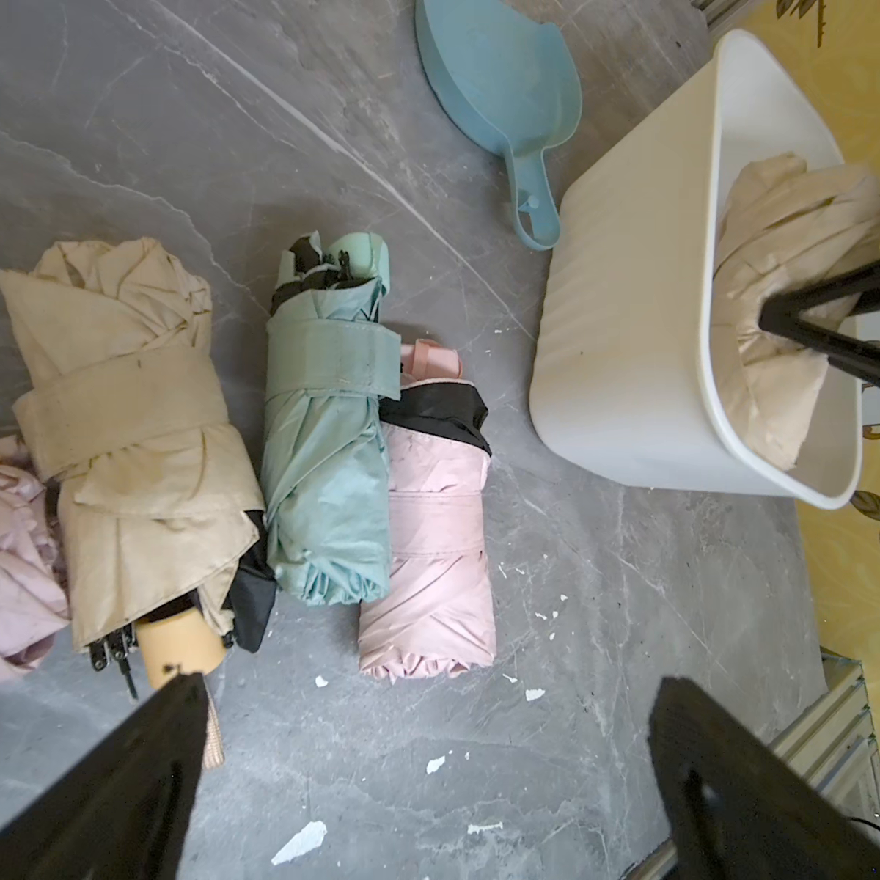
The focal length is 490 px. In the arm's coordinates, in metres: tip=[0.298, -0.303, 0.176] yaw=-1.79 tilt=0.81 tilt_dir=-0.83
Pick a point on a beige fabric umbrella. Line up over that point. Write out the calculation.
Beige fabric umbrella: at (123, 416)
Where the gripper would land: (269, 607)
Error right in the picture ≈ -0.055 m
Error up in the picture ≈ 0.067 m
Picture right, in the arm's axes = (cos(yaw), sin(yaw)) = (cos(-1.79), sin(-1.79)) = (-0.217, -0.976)
Picture up, in the arm's axes = (-sin(yaw), cos(yaw)) = (0.976, -0.217)
Move = error right × picture right + error up × picture up = -0.055 × (-0.217, -0.976) + 0.067 × (0.976, -0.217) = (0.077, 0.039) m
Target = tip + move = (0.298, -0.303) + (0.077, 0.039) = (0.375, -0.264) m
Distance to move = √(0.077² + 0.039²) = 0.086 m
Lined up before the move (within 0.02 m)? 0.086 ≥ 0.02, so no
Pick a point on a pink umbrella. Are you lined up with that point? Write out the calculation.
Pink umbrella: at (427, 631)
Where the gripper would land: (269, 607)
Error right in the picture ≈ 0.076 m
Error up in the picture ≈ -0.017 m
Picture right, in the arm's axes = (cos(yaw), sin(yaw)) = (cos(-1.79), sin(-1.79)) = (-0.217, -0.976)
Picture up, in the arm's axes = (-sin(yaw), cos(yaw)) = (0.976, -0.217)
Move = error right × picture right + error up × picture up = 0.076 × (-0.217, -0.976) + (-0.017) × (0.976, -0.217) = (-0.033, -0.070) m
Target = tip + move = (0.298, -0.303) + (-0.033, -0.070) = (0.265, -0.373) m
Distance to move = √((-0.033)² + (-0.070)²) = 0.077 m
Lined up (within 0.02 m)? 0.077 ≥ 0.02, so no
